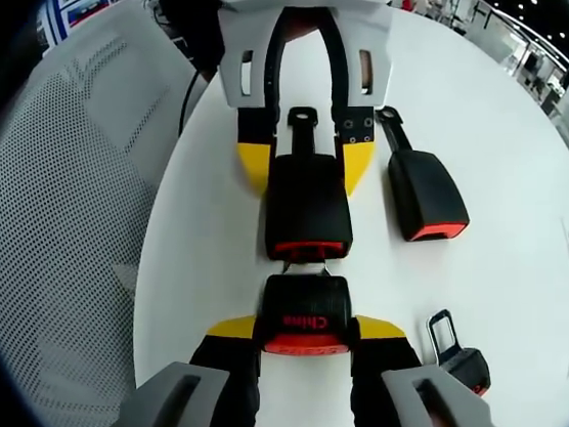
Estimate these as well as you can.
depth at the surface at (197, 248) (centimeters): 15.8
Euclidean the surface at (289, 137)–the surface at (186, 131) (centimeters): 11.9
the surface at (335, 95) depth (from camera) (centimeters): 12.4
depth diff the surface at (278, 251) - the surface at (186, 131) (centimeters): -8.7
